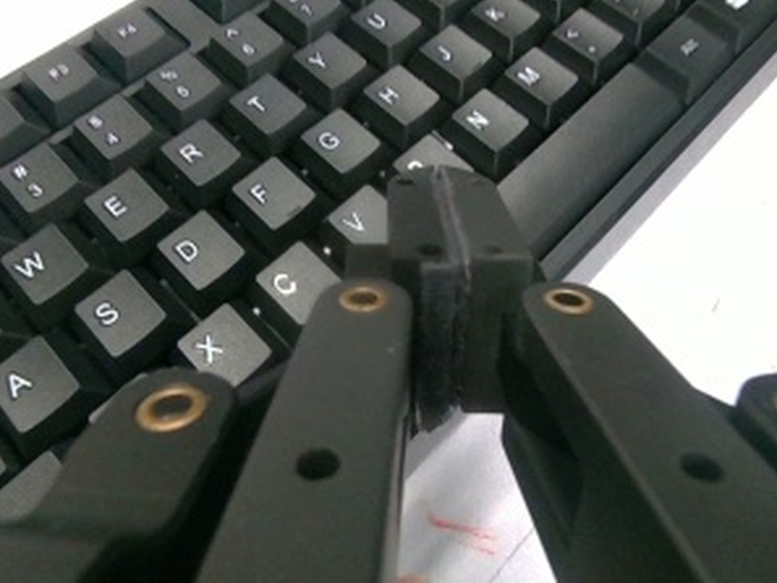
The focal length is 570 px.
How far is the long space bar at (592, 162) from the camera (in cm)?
12.8
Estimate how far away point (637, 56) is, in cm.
14.5
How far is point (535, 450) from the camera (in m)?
0.075
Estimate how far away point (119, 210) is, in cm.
11.6
